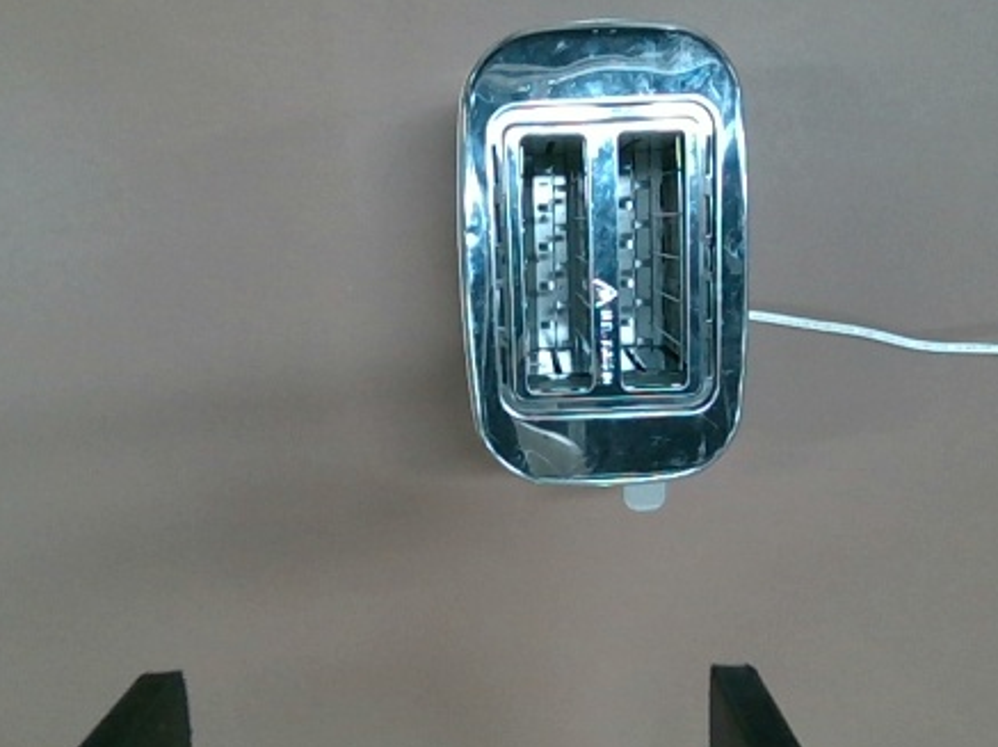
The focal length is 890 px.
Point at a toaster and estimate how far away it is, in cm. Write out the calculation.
Pixel: (604, 259)
Opposite edges: (598, 23), (606, 482)
Span in pixels = √((606 - 598)² + (482 - 23)²) = 459 px
Actual span ≈ 24.7 cm
Distance from the camera = focal length × actual span / span in pixels = 890 × 24.7 / 459 = 47.9 cm
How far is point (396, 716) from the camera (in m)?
0.714
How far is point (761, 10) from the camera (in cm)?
62.8
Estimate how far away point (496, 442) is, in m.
0.496
